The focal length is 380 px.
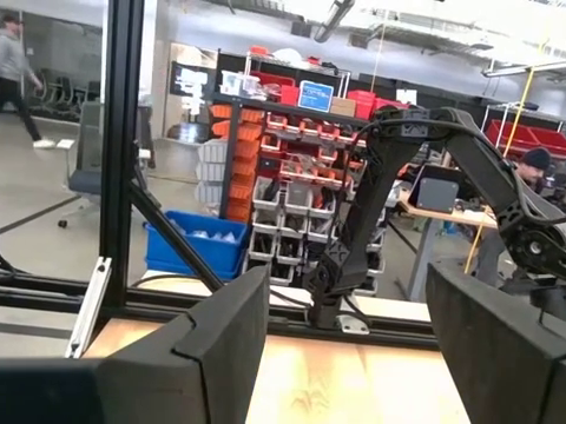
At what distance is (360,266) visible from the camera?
0.634m

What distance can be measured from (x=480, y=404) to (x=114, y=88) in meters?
0.595

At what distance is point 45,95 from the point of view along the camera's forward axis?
15.021ft

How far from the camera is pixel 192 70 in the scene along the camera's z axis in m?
4.532

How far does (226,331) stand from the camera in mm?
70

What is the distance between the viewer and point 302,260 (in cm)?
233.5

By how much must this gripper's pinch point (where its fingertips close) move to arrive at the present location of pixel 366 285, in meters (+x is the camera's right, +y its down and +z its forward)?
(0.506, 0.442, 2.241)

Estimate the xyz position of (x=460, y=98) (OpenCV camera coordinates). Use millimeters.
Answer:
(2183, -1398, 4518)

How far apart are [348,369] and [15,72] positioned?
5.356 meters

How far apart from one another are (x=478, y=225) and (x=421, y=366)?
1.793m

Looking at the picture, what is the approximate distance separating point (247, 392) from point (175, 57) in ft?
16.289

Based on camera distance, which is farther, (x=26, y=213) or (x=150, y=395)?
(x=26, y=213)

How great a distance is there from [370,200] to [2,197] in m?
3.859

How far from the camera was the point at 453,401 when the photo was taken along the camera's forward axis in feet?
1.850

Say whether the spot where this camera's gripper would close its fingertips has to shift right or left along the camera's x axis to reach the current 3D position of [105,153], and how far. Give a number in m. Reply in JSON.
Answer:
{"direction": "left", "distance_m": 0.279}

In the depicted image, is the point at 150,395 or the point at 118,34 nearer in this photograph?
the point at 150,395

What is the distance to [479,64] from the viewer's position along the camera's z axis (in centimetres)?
451.4

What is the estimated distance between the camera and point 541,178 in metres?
2.710

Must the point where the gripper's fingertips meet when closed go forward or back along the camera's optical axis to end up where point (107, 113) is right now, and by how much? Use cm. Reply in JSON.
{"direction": "forward", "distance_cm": 45.5}

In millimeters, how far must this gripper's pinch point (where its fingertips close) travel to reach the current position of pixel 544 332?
53

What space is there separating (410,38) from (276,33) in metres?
1.602

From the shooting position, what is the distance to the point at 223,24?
445.6 cm

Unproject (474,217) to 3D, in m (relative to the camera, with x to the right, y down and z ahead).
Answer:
(1.160, 0.032, 2.216)

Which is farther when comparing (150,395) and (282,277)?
(282,277)

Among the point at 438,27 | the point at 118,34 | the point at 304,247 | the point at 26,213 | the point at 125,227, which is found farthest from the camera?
the point at 438,27

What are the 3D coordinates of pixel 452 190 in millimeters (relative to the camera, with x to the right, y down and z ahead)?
(998, -128, 2172)

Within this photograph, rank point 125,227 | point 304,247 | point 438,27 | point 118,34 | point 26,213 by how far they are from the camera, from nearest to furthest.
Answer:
point 118,34 < point 125,227 < point 304,247 < point 26,213 < point 438,27
